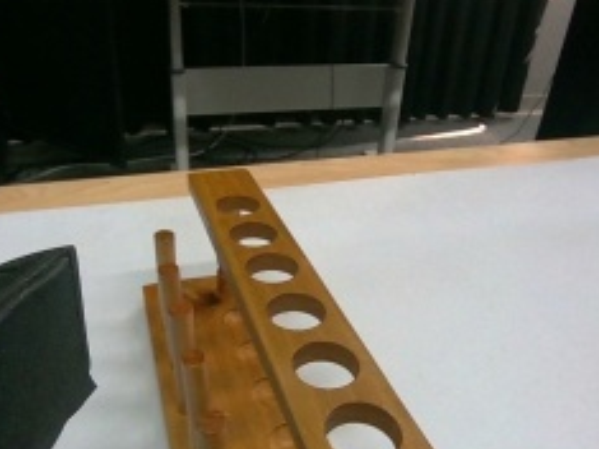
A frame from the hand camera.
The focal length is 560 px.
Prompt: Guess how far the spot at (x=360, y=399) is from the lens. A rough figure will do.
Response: approx. 17 centimeters

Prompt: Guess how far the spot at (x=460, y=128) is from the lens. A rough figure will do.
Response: approx. 256 centimeters

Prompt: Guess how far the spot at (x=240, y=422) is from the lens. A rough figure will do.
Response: approx. 25 centimeters

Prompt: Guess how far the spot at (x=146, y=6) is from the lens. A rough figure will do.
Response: approx. 204 centimeters

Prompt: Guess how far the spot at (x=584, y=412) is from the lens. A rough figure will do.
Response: approx. 28 centimeters

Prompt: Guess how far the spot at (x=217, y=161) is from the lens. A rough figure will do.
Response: approx. 208 centimeters

